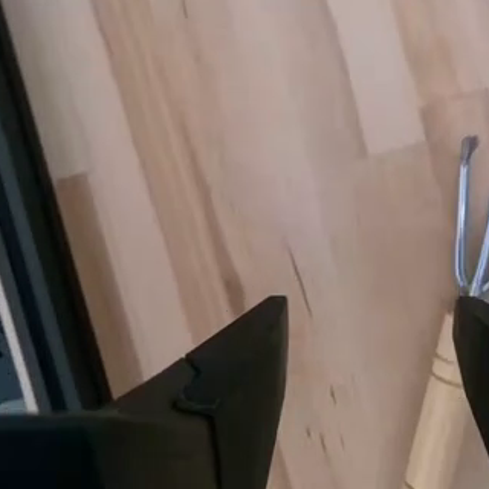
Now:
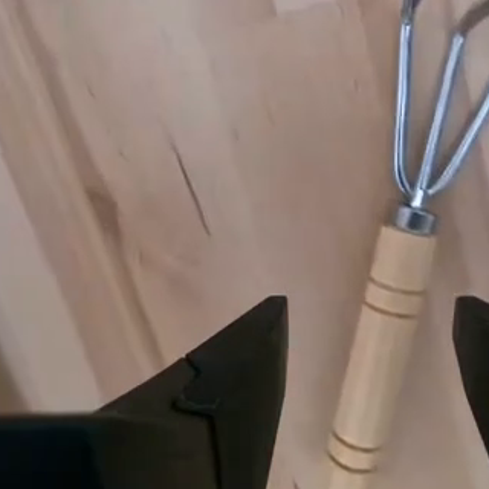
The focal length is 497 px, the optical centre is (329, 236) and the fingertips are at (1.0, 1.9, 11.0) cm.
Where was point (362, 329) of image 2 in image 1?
[429, 397]
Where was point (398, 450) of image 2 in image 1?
out of view
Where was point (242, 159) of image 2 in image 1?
[339, 259]
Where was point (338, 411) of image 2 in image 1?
[409, 465]
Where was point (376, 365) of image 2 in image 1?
[440, 427]
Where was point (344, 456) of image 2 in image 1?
out of view
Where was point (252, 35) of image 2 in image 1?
[349, 170]
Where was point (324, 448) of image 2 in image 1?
out of view
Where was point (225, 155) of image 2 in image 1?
[326, 255]
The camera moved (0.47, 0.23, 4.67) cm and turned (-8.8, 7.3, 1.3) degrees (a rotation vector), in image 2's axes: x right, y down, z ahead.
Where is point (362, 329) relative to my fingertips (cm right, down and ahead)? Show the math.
Match in image 1: (429, 397)
Lens distortion: small
Corrected for the turn = (429, 397) rotated by (8.8, -7.3, -1.3) degrees = (365, 313)
Disparity in y = 313 - 329 = -16 px
Pixels from centre = 313 - 236 = 77 px
Depth = (focal length · move down - pixels from centre · move ahead) / disparity = (497 · 0.23 - 77 · 4.67) / (-16) = (114.31 - 359.59) / (-16) = -245.28 / (-16) = 15.3 cm
Right of the camera = (x - centre x) · depth / focal length = (362 - 329) · 15.3 / 497 = 1.0 cm
Down from the camera = (y - centre y) · depth / focal length = (329 - 236) · 15.3 / 497 = 2.9 cm
From the fingertips = (right, down, depth) - fingertips = (1.0, 2.9, 15.3) - (1.0, 1.9, 11.0) = (0.0, 1.0, 4.3) cm
Between the fingers? no
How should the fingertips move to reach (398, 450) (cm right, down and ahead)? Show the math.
Match in image 1: out of view, so can't triangulate
Depth by eye ≈ 16.8 cm
Right of the camera = (x - centre x) · depth / focal length = (398 - 329) · 16.8 / 497 = 2.3 cm
Down from the camera = (y - centre y) · depth / focal length = (450 - 236) · 16.8 / 497 = 7.2 cm
From the fingertips = (right, down, depth) - fingertips = (2.3, 7.2, 16.8) - (1.0, 1.9, 11.0) = (1.3, 5.3, 5.8) cm
Between the fingers? no
